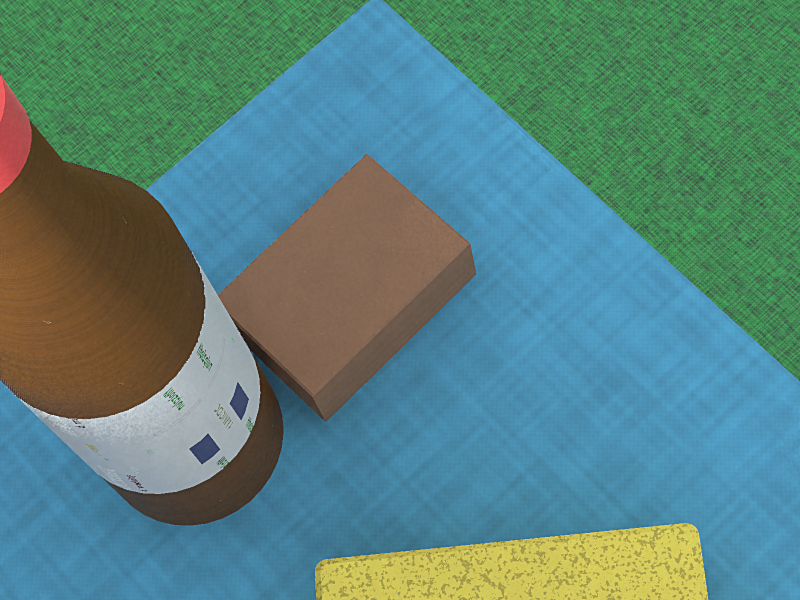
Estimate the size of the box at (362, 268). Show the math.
True size: about 7.2 cm
Opposite edges: (265, 364), (426, 206)
Size in pixels = sqrt((426 - 265)^2 + (364 - 206)^2) = 226 px
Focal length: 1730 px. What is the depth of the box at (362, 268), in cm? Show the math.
Distance from the camera = focal length * true size / size in pixels = 1730 * 7.2 / 226 = 55.1 cm
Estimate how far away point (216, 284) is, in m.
0.581
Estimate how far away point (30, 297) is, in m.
0.398
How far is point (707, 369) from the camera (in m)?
0.551
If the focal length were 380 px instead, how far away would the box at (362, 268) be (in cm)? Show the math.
Distance from the camera = focal length * true size / size in pixels = 380 * 7.2 / 226 = 12.1 cm
